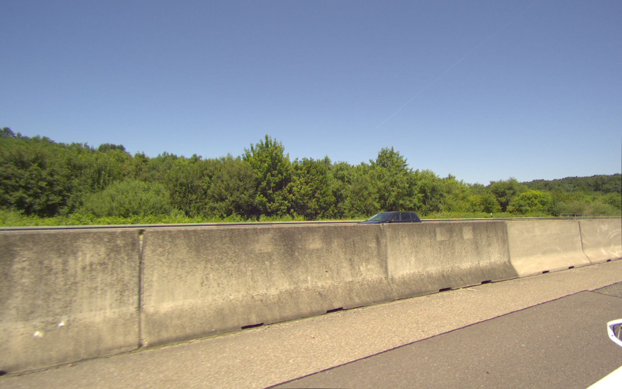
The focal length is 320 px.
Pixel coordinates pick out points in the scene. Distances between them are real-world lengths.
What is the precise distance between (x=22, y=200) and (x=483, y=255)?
39.4 meters

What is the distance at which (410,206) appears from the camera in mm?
58569

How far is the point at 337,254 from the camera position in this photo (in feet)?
15.3

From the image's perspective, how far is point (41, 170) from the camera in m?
31.4

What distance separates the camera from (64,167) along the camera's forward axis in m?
32.6

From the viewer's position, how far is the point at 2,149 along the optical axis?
29997 millimetres

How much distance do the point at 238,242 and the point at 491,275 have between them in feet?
16.7

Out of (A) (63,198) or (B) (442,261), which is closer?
(B) (442,261)

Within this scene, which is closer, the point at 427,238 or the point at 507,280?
the point at 427,238

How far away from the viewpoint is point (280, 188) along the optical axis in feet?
133

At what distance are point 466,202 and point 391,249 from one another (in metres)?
47.6

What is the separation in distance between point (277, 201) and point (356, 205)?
1493 centimetres

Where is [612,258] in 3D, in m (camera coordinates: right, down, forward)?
(8.41, 1.67, 8.96)

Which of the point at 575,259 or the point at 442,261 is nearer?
the point at 442,261

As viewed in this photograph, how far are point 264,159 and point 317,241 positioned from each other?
38.0 meters

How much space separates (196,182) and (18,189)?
51.8ft

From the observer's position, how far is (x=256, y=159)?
1641 inches

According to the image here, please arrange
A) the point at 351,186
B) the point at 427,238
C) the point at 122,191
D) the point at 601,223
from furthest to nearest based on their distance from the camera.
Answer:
the point at 351,186 > the point at 122,191 > the point at 601,223 > the point at 427,238

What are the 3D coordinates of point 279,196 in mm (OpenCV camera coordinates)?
(-4226, 17, 39984)

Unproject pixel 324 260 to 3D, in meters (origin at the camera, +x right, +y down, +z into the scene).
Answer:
(0.16, 0.87, 4.55)

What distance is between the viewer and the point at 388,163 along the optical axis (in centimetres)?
5810

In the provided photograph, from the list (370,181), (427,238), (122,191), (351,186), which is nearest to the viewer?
(427,238)

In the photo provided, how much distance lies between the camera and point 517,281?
6.14m
